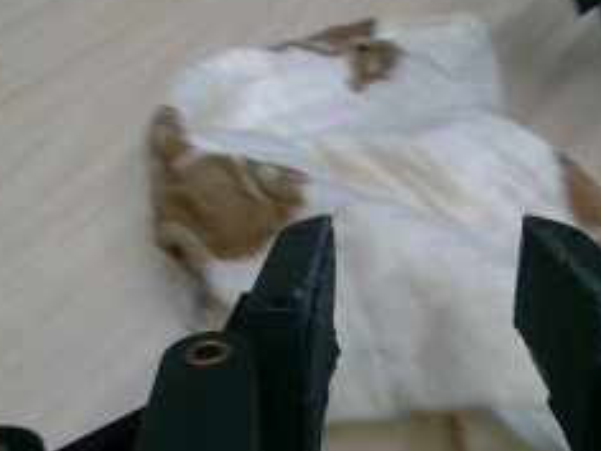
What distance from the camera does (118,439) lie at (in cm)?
6.7

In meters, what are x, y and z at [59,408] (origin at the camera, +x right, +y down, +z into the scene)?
(-0.071, 0.055, 0.175)

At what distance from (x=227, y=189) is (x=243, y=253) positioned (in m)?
0.022

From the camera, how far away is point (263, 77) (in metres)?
0.253

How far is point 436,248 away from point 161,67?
158 millimetres

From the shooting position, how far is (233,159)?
18.5 cm

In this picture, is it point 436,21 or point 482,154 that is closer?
point 482,154

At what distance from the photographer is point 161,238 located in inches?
7.17

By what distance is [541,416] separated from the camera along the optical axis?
0.150m

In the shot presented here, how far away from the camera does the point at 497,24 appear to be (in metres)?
0.280

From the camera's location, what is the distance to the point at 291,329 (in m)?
0.072

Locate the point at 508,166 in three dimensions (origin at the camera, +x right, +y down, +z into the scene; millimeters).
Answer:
(79, -22, 201)

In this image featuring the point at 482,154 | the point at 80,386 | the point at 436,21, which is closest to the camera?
the point at 80,386

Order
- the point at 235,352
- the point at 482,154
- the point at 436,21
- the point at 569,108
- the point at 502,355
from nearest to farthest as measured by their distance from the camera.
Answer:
1. the point at 235,352
2. the point at 502,355
3. the point at 482,154
4. the point at 569,108
5. the point at 436,21

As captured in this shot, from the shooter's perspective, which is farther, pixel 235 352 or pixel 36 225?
pixel 36 225

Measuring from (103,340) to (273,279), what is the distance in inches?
4.95

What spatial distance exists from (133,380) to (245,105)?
0.400 feet

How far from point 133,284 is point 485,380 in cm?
12.0

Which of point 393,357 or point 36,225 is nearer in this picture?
point 393,357

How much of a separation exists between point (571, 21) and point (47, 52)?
0.854 feet

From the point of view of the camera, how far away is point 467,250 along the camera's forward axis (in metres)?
0.161

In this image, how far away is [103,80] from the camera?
9.87 inches

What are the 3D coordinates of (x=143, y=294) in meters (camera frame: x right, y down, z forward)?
(-0.052, 0.023, 0.196)
